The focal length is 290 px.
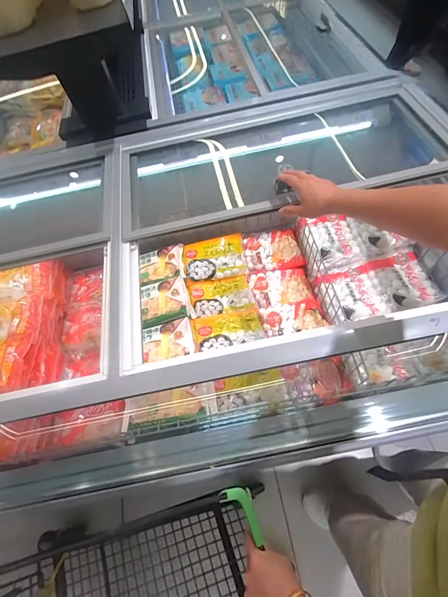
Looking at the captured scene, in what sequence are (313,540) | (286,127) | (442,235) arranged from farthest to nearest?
(313,540) > (286,127) > (442,235)

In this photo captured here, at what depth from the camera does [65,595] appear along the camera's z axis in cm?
73.5

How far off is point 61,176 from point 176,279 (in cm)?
44.1

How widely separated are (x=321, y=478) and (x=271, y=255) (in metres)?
0.816

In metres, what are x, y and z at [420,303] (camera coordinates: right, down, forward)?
(0.585, 0.015, 0.874)

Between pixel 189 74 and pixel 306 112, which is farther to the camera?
pixel 189 74

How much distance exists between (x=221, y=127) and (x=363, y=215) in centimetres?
55.4

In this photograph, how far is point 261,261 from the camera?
41.63 inches

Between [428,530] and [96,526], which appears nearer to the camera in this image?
[428,530]

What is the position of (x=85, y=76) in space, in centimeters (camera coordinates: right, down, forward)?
(-35.1, -56.2, 74.2)

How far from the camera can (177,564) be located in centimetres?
68.9

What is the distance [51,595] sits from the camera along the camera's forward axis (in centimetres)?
72.3

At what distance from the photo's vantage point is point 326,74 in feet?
4.332

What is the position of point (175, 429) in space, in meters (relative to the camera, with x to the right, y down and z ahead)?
(-0.107, 0.290, 0.650)

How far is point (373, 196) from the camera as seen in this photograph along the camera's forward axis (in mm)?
439

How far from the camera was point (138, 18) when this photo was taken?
1.207 meters

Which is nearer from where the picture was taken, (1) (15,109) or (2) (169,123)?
(2) (169,123)

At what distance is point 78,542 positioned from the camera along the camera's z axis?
0.775m

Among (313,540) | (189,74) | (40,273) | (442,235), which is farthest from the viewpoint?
(189,74)

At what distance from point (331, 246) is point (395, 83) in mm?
472

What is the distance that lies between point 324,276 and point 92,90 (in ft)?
2.734

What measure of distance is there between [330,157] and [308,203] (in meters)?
0.529

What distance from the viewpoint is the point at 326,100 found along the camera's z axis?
0.824 m
